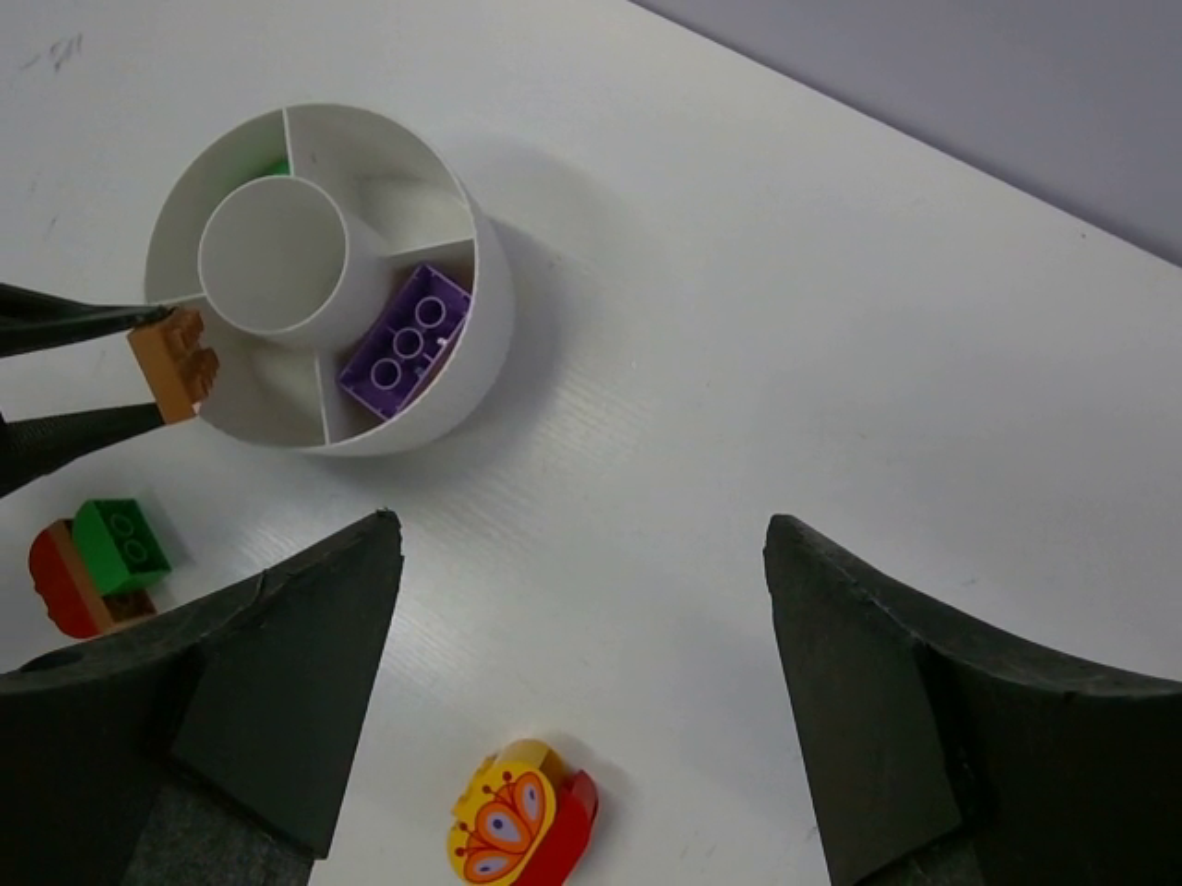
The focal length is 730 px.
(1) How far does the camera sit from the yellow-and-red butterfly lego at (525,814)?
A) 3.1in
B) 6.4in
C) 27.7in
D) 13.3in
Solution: D
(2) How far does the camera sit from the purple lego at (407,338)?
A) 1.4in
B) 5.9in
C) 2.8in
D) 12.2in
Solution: D
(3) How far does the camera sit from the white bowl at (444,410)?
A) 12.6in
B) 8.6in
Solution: A
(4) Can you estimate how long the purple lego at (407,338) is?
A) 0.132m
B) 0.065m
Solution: B
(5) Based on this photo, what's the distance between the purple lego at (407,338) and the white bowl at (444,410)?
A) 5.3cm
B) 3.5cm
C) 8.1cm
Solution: B
